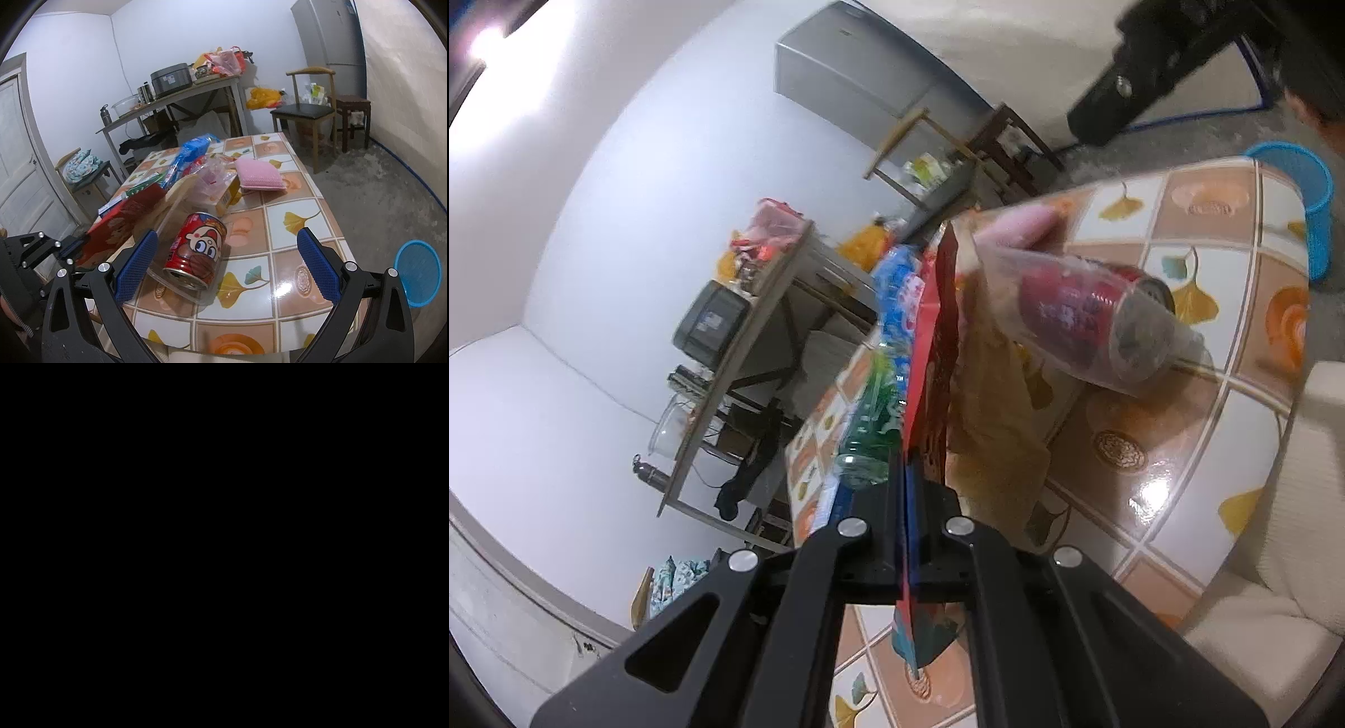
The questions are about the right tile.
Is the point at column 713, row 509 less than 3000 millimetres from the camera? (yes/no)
Yes
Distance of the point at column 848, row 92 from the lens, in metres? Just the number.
1.418
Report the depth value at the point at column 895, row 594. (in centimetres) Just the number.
6.5
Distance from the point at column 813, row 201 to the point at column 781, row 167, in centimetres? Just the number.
33.3
